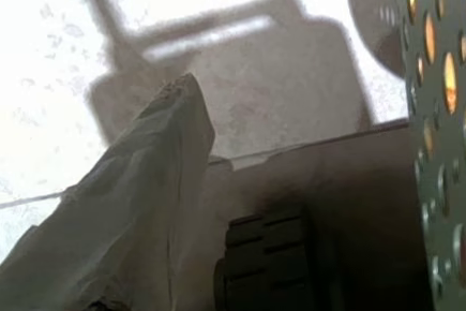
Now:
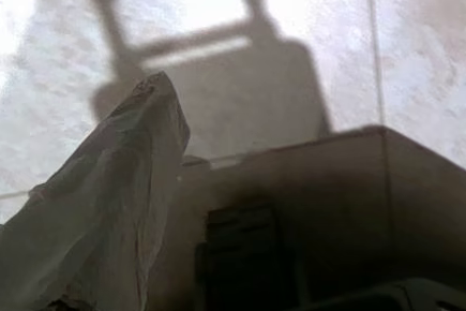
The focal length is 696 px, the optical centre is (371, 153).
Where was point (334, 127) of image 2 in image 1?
[377, 116]
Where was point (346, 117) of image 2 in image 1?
[391, 105]
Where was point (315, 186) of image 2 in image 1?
[356, 184]
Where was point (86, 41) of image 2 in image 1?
[74, 26]
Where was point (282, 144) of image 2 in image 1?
[315, 137]
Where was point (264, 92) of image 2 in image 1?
[291, 78]
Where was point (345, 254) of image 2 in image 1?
[393, 258]
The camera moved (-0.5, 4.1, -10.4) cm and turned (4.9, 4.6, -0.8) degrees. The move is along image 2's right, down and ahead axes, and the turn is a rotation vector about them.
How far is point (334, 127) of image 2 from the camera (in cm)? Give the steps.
Same point in image 1: (377, 116)
Lens distortion: small
Corrected for the turn = (377, 116) rotated by (-4.9, -4.6, 0.8) degrees = (321, 175)
Parallax in y = 175 − 127 = 48 px
Pixels from centre = 175 − 153 = 22 px
Depth = (focal length × move down − pixels from centre × move ahead) ÷ parallax = (696 × 4.1 − 22 × (-10.4)) ÷ 48 = (2853.6 − (-228.8)) ÷ 48 = 3082.4 ÷ 48 = 64.2 cm
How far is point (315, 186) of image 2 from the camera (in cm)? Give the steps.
Same point in image 1: (356, 184)
Lens distortion: small
Corrected for the turn = (356, 184) rotated by (-4.9, -4.6, 0.8) degrees = (299, 244)
Parallax in y = 244 − 186 = 58 px
Pixels from centre = 244 − 153 = 91 px
Depth = (focal length × move down − pixels from centre × move ahead) ÷ parallax = (696 × 4.1 − 91 × (-10.4)) ÷ 58 = (2853.6 − (-946.4)) ÷ 58 = 3800 ÷ 58 = 65.5 cm
